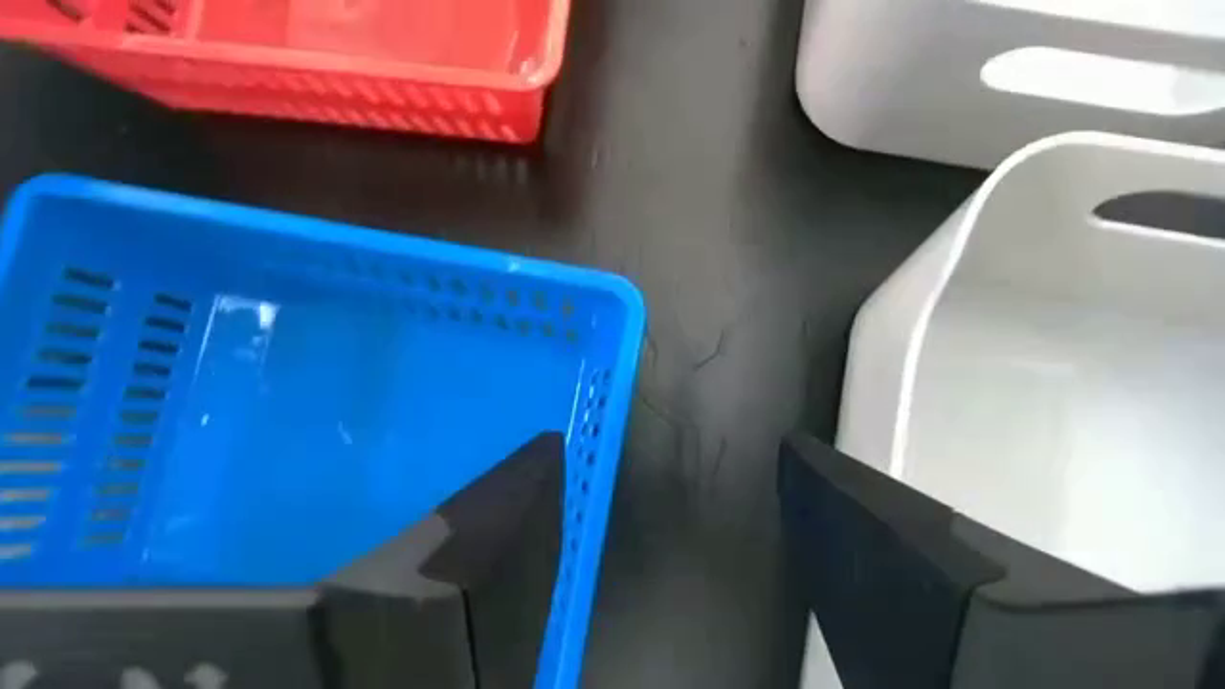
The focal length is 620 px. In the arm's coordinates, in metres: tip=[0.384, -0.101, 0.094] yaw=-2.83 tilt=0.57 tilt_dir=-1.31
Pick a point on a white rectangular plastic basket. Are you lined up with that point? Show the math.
White rectangular plastic basket: pixel (1042, 383)
Going straight down, the gripper lands at: (644, 470)
Gap right in the image ≈ 0.121 m
Gap up in the image ≈ 0.025 m
Image right, in the arm's axes = (cos(yaw), sin(yaw)) = (cos(-2.83), sin(-2.83)) = (-0.952, -0.307)
Image up, in the arm's axes = (-sin(yaw), cos(yaw)) = (0.307, -0.952)
Move = gap right × image right + gap up × image up = 0.121 × (-0.952, -0.307) + 0.025 × (0.307, -0.952) = (-0.108, -0.061) m
Goal = tip + move = (0.384, -0.101) + (-0.108, -0.061) = (0.276, -0.162) m
Length of the move = √((-0.108)² + (-0.061)²) = 0.124 m
Lined up (within 0.02 m)? 0.124 ≥ 0.02, so no
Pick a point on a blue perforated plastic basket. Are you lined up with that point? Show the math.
Blue perforated plastic basket: pixel (309, 414)
Going straight down, the gripper lands at: (644, 470)
Gap right in the image ≈ -0.102 m
Gap up in the image ≈ 0.016 m
Image right, in the arm's axes = (cos(yaw), sin(yaw)) = (cos(-2.83), sin(-2.83)) = (-0.952, -0.307)
Image up, in the arm's axes = (-sin(yaw), cos(yaw)) = (0.307, -0.952)
Move = gap right × image right + gap up × image up = -0.102 × (-0.952, -0.307) + 0.016 × (0.307, -0.952) = (0.102, 0.016) m
Goal = tip + move = (0.384, -0.101) + (0.102, 0.016) = (0.486, -0.085) m
Length of the move = √(0.102² + 0.016²) = 0.103 m
Lined up (within 0.02 m)? 0.103 ≥ 0.02, so no
